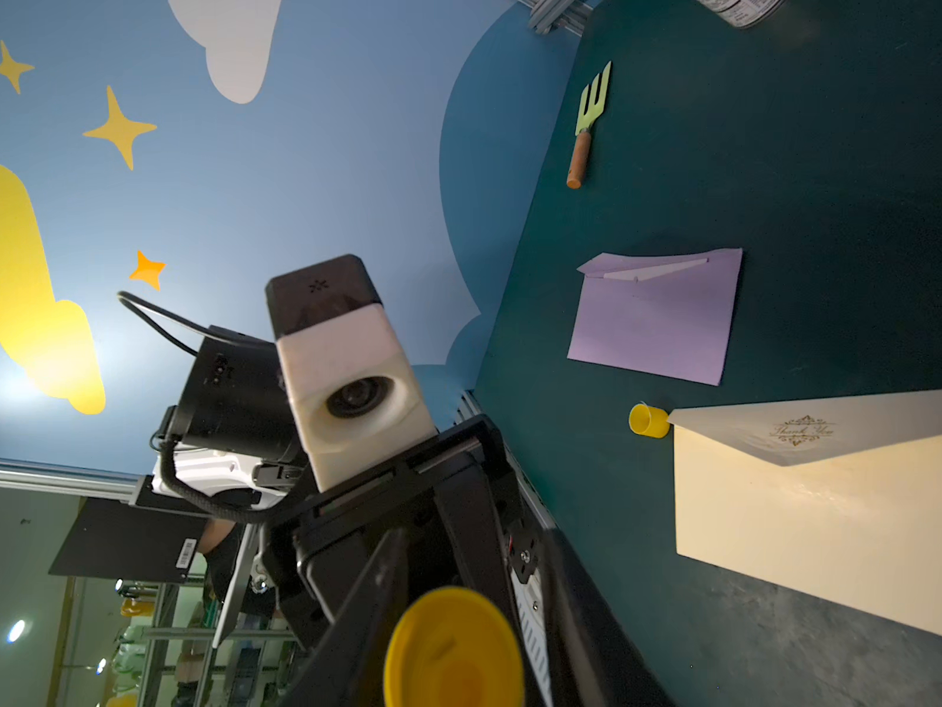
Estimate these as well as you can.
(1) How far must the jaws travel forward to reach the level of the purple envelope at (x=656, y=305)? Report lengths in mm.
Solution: approx. 312 millimeters
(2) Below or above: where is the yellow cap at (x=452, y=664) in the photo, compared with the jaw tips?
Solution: below
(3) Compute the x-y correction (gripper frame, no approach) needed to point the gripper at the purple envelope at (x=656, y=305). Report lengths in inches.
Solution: 7.5 inches right and 2.8 inches down
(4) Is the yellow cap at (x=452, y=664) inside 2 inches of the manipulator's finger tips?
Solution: yes
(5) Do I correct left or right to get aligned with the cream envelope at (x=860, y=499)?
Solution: right
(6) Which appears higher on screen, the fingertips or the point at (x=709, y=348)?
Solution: the point at (x=709, y=348)
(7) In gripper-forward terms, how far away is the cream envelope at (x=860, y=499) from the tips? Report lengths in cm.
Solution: approx. 10.4 centimeters
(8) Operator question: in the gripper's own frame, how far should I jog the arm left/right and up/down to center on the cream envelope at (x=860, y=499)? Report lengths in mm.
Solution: 225 millimeters right and 96 millimeters down
